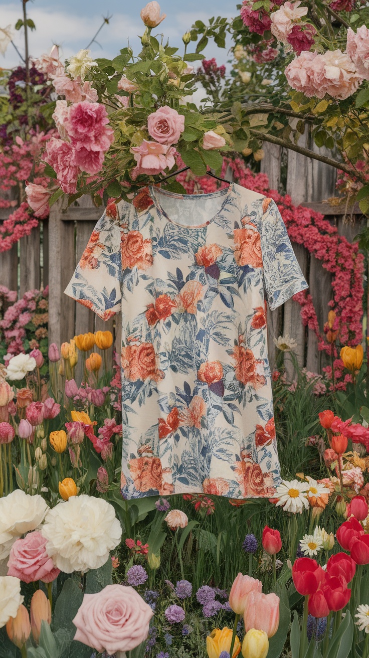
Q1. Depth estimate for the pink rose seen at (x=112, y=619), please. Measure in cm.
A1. Close to 121.6 cm.

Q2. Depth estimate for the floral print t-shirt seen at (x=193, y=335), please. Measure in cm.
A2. Close to 189.1 cm.

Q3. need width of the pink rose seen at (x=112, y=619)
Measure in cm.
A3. 11.4 cm or so.

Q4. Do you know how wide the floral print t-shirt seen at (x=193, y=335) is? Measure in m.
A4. Roughly 0.545 m.

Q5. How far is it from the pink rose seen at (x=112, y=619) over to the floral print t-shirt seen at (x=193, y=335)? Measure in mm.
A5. They're about 799 mm apart.

